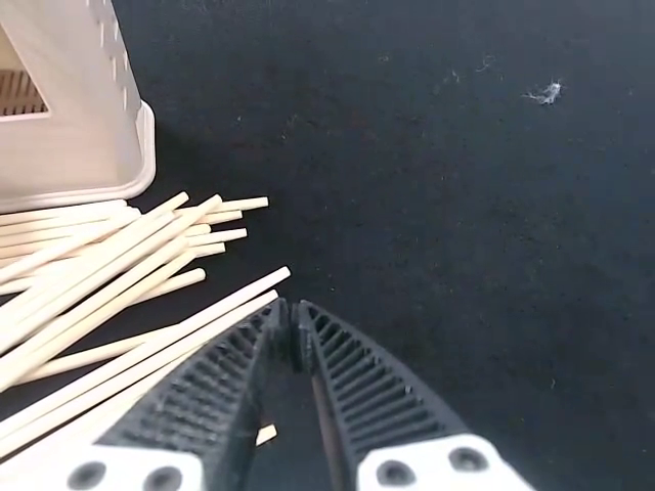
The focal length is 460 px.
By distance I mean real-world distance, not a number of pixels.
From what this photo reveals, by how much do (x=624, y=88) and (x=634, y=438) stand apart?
20.6cm

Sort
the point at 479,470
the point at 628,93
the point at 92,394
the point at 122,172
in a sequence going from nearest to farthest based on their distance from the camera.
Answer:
1. the point at 479,470
2. the point at 92,394
3. the point at 122,172
4. the point at 628,93

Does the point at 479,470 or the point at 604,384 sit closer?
the point at 479,470

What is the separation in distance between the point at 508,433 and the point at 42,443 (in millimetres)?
174

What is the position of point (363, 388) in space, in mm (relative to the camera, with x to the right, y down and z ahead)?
(9, 32, 99)

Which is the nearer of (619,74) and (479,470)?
(479,470)

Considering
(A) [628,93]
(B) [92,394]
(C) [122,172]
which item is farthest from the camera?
(A) [628,93]

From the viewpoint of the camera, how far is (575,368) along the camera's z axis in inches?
7.73

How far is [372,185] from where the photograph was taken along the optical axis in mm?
240

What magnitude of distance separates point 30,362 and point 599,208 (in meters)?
0.27

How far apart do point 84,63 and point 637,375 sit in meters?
0.25

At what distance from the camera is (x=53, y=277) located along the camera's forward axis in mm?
198

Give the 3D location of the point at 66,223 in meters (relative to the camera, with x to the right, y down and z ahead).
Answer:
(-0.117, -0.007, 0.214)

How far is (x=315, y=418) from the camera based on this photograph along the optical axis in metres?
0.18

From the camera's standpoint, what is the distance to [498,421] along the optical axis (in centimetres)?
18.4

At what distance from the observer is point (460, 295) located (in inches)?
8.31

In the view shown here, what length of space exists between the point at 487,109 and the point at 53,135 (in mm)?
223

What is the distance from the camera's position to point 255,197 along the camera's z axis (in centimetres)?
23.4

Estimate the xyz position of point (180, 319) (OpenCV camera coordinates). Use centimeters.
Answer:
(-6.1, 3.5, 20.0)

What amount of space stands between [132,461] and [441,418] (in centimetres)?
5.6

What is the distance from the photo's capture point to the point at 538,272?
0.22 meters

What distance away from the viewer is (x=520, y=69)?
289 millimetres

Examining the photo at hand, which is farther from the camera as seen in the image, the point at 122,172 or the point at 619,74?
the point at 619,74
